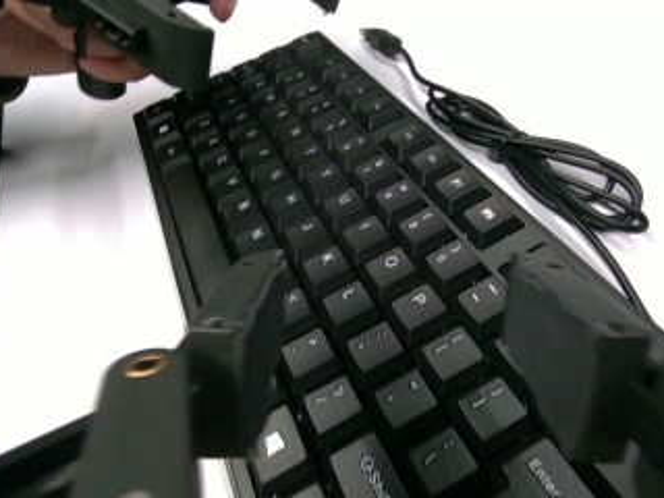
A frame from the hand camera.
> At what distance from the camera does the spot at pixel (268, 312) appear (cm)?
8.4 centimeters
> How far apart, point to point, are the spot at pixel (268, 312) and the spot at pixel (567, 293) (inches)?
2.1 inches
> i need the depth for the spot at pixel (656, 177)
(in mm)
182 millimeters
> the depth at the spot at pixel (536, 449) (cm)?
11.1 centimeters
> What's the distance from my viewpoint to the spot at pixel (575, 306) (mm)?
70 millimeters
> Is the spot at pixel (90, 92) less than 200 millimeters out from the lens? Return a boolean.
False
